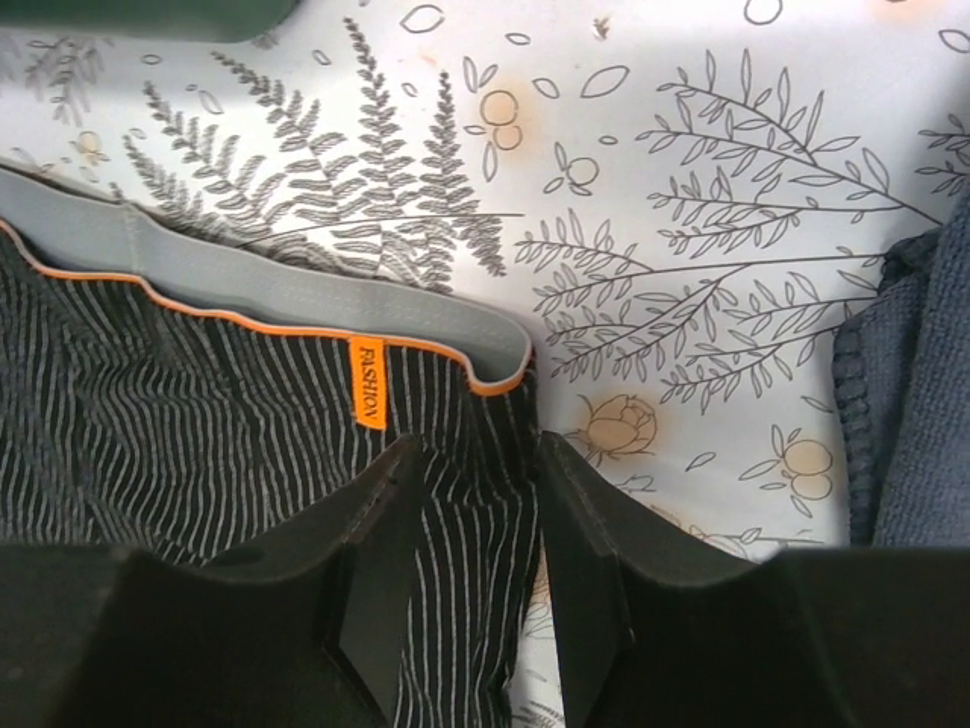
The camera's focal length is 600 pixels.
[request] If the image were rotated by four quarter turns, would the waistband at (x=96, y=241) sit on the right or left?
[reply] left
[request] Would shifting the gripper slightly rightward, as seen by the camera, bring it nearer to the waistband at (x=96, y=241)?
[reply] no
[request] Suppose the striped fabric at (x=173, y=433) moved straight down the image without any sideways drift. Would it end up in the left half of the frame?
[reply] yes
